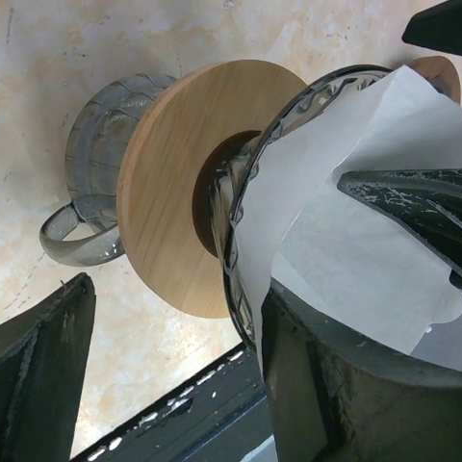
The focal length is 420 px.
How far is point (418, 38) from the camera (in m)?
0.197
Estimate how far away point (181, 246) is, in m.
0.182
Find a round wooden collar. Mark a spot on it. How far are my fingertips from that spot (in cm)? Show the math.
Where the fingertips would meet: at (173, 285), depth ≈ 14.9 cm
Round wooden collar: at (224, 101), depth ≈ 17.2 cm
Ahead = object depth - fingertip depth = 17.2 - 14.9 = 2.3 cm
Right of the fingertips ≈ 2.1 cm
Down from the fingertips ≈ -7.3 cm
Distance = √(ahead² + right² + down²) = √(2.3² + 2.1² + (-7.3)²) = 7.9 cm
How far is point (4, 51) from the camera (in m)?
0.222
